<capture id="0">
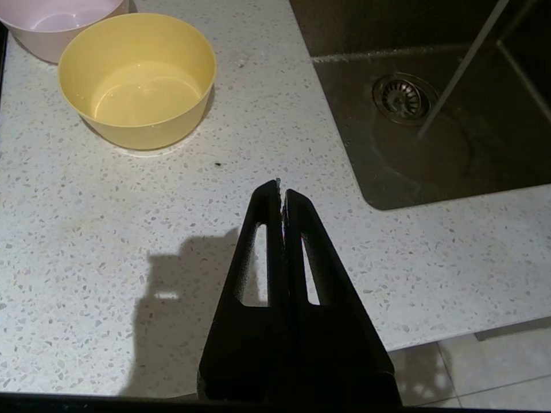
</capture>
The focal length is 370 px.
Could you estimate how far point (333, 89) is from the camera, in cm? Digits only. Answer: 67.5
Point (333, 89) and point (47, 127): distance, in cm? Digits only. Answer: 49.7
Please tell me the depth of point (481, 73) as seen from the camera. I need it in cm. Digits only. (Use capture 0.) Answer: 73.9
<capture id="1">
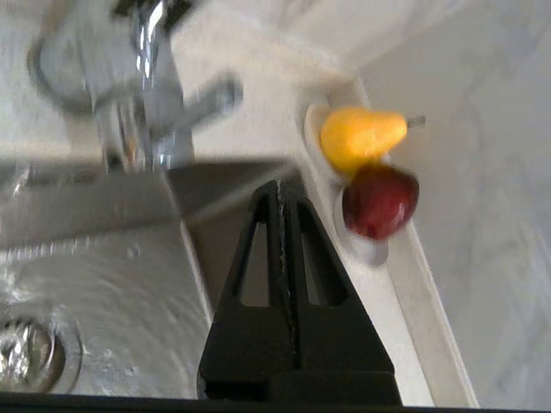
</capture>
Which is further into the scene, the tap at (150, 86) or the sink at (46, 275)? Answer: sink
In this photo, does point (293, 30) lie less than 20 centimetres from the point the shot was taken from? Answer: no
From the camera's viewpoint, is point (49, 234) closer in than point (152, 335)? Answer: yes
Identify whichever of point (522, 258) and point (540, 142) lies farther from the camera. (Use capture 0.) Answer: point (540, 142)
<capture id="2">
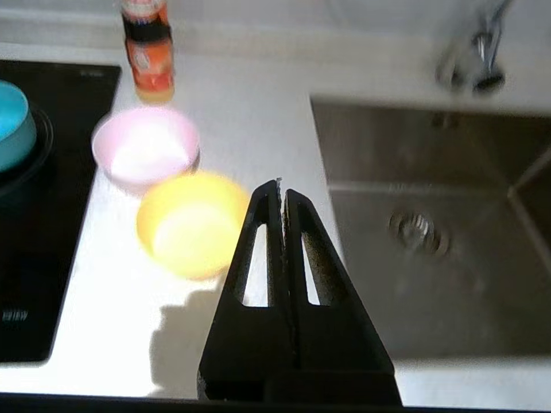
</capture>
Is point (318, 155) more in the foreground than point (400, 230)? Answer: yes
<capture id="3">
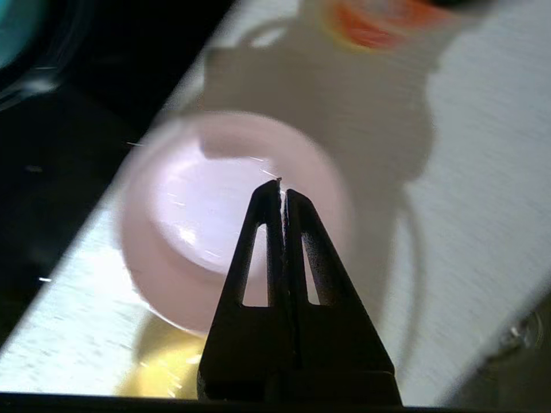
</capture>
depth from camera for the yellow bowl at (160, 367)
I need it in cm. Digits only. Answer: 24.6
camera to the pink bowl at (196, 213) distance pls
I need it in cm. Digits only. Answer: 21.7
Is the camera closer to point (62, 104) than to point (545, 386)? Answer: yes
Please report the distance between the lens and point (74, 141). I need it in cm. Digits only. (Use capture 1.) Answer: 23.1
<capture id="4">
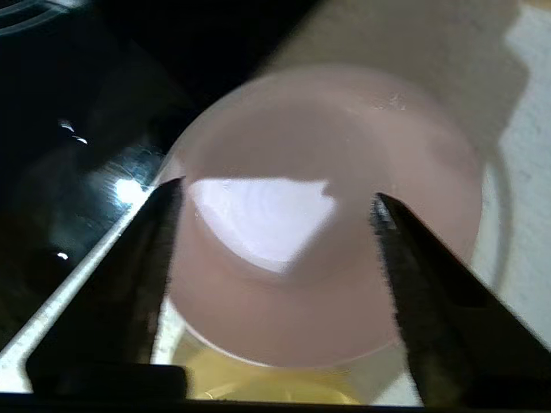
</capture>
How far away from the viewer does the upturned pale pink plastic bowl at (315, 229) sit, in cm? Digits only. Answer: 18.4
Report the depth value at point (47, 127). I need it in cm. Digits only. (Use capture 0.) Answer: 29.9
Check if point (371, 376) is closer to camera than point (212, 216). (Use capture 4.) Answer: no
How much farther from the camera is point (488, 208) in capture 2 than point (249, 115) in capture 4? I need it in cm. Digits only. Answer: 66.9
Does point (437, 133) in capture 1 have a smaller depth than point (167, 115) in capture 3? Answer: no
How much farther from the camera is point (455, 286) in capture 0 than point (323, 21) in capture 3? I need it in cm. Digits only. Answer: 6.6
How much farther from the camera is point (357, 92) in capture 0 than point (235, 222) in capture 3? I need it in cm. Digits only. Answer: 45.8
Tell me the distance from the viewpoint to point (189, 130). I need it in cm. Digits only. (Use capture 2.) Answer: 46.1
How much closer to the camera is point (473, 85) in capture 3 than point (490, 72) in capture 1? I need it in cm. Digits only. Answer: 21.0
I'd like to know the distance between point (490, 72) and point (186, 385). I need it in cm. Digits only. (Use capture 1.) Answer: 53.3
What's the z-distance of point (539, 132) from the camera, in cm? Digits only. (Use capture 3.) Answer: 26.6
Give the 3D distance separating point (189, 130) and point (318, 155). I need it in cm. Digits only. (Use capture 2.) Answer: 17.9
